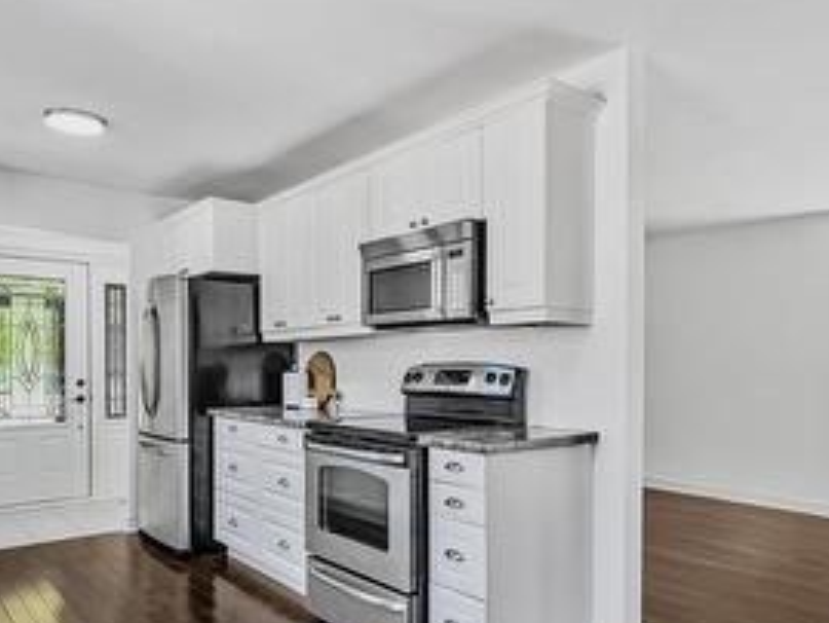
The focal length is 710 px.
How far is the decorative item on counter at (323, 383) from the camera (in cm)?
454.9
